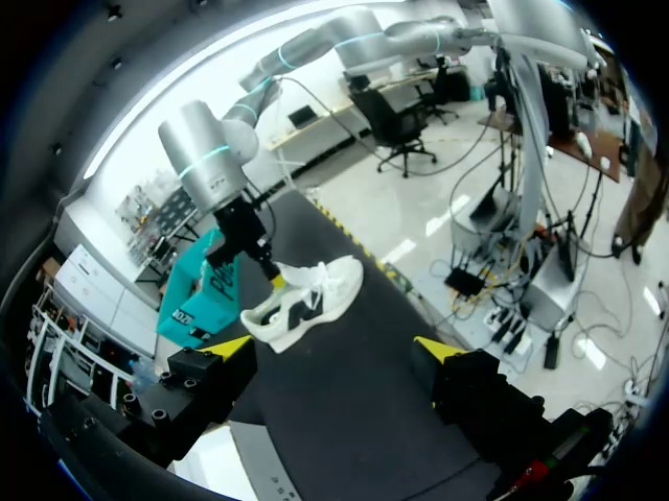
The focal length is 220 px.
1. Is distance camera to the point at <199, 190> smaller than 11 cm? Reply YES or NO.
NO.
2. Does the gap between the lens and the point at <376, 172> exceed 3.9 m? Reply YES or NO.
NO.
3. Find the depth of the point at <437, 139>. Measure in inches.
90.9
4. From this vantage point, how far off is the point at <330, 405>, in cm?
34.4
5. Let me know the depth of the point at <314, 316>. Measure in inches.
17.7
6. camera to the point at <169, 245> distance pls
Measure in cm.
231.6
